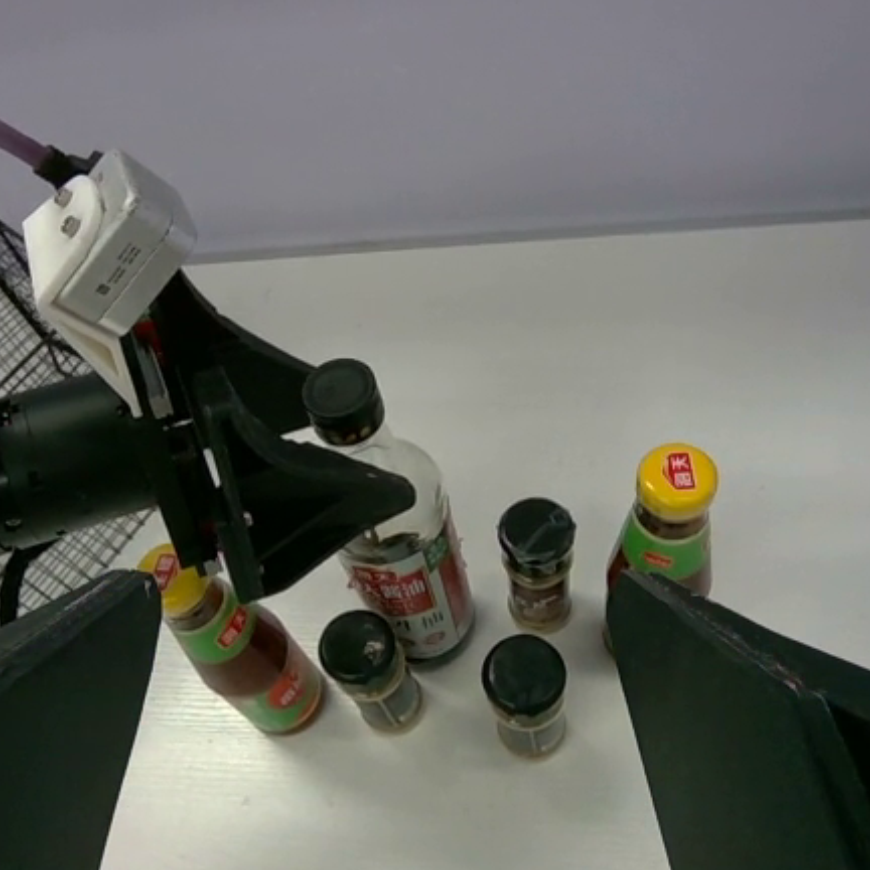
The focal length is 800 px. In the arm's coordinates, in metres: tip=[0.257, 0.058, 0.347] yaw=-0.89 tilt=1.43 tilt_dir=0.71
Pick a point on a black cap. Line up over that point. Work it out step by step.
Black cap: at (339, 393)
Spot straight below the gripper: (509, 852)
Gap right in the picture ~ -0.039 m
Gap up in the picture ~ 0.137 m
Picture right, in the arm's axes = (cos(yaw), sin(yaw)) = (cos(-0.89), sin(-0.89)) = (0.629, -0.777)
Picture up, in the arm's axes = (-sin(yaw), cos(yaw)) = (0.777, 0.629)
Move = gap right * picture right + gap up * picture up = -0.039 * (0.629, -0.777) + 0.137 * (0.777, 0.629) = (0.082, 0.116) m
Target = tip + move = (0.257, 0.058) + (0.082, 0.116) = (0.339, 0.174) m
Distance to move = sqrt(0.082**2 + 0.116**2) = 0.142 m
Lined up already (within 0.02 m)? 0.142 >= 0.02, so no
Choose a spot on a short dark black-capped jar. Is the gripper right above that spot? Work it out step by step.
Short dark black-capped jar: at (361, 655)
Spot straight below the gripper: (509, 852)
Gap right in the picture ~ -0.063 m
Gap up in the picture ~ 0.082 m
Picture right, in the arm's axes = (cos(yaw), sin(yaw)) = (cos(-0.89), sin(-0.89)) = (0.629, -0.777)
Picture up, in the arm's axes = (-sin(yaw), cos(yaw)) = (0.777, 0.629)
Move = gap right * picture right + gap up * picture up = -0.063 * (0.629, -0.777) + 0.082 * (0.777, 0.629) = (0.024, 0.101) m
Target = tip + move = (0.257, 0.058) + (0.024, 0.101) = (0.281, 0.159) m
Distance to move = sqrt(0.024**2 + 0.101**2) = 0.104 m
Lined up (within 0.02 m)? 0.104 >= 0.02, so no
